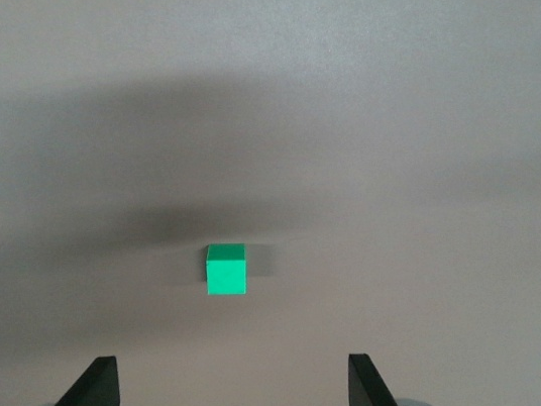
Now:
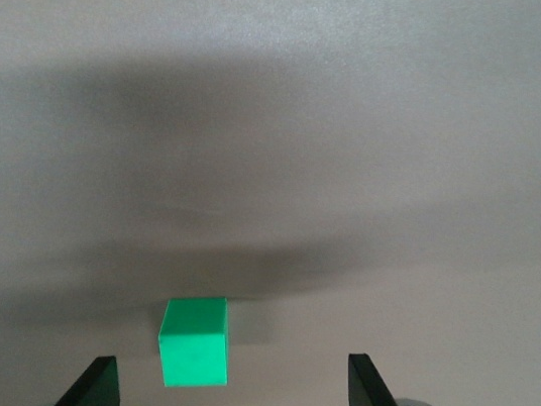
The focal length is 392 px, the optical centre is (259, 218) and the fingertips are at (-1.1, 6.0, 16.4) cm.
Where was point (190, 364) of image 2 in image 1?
[223, 278]
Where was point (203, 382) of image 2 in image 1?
[230, 291]
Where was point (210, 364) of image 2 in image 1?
[236, 279]
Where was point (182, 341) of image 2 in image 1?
[220, 264]
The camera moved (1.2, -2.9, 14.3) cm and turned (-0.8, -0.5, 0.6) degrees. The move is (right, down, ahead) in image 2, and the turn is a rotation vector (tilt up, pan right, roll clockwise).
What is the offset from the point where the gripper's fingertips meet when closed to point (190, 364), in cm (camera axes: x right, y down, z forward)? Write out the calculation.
Match in image 1: (223, 278)
Lens distortion: small
Without the rotation = (223, 278) rotated by (0.8, 0.5, -0.6) degrees = (227, 273)
Disparity in y = 273 - 364 = -91 px
Pixels from centre = 273 - 218 = 55 px
Depth = (focal length * move down - pixels from centre * move ahead) / disparity = (392 * (-2.9) - 55 * 14.3) / (-91) = (-1136.8 - 786.5) / (-91) = -1923.3 / (-91) = 21.1 cm
Right of the camera = (x - centre x) * depth / focal length = (190 - 259) * 21.1 / 392 = -3.7 cm
Down from the camera = (y - centre y) * depth / focal length = (364 - 218) * 21.1 / 392 = 7.9 cm
Offset = (right, down, depth) - fingertips = (-3.7, 7.9, 21.1) - (-1.1, 6.0, 16.4) = (-2.6, 1.9, 4.7) cm
Between the fingers? no
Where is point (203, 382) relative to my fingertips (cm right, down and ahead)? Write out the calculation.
Match in image 1: (230, 291)
Lens distortion: small
Without the rotation = (230, 291) rotated by (0.8, 0.5, -0.6) degrees = (234, 286)
Disparity in y = 286 - 382 = -96 px
Pixels from centre = 286 - 218 = 68 px
Depth = (focal length * move down - pixels from centre * move ahead) / disparity = (392 * (-2.9) - 68 * 14.3) / (-96) = (-1136.8 - 972.4) / (-96) = -2109.2 / (-96) = 22.0 cm
Right of the camera = (x - centre x) * depth / focal length = (203 - 259) * 22.0 / 392 = -3.1 cm
Down from the camera = (y - centre y) * depth / focal length = (382 - 218) * 22.0 / 392 = 9.2 cm
Offset = (right, down, depth) - fingertips = (-3.1, 9.2, 22.0) - (-1.1, 6.0, 16.4) = (-2.0, 3.2, 5.6) cm
Between the fingers? no
